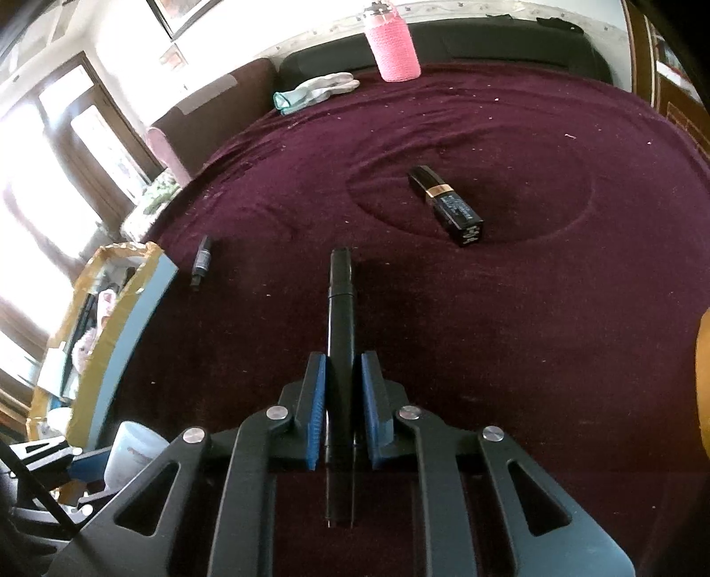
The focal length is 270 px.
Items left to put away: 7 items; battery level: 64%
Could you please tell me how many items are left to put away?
7 items

Tell me how far into the scene the glove @ 315,91 sits, measured from the camera.
423 mm

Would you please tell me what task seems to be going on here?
The gripper seems to be picking up or placing a slim black pen-like item.

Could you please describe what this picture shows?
A gripper is positioned around a slim black pen-like item above a dark maroon cloth, with a black and gold tube, a small dark item, an open box of odds and ends, and a pink-covered container around it in a bright room.

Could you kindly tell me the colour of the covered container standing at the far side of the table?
It is pink.

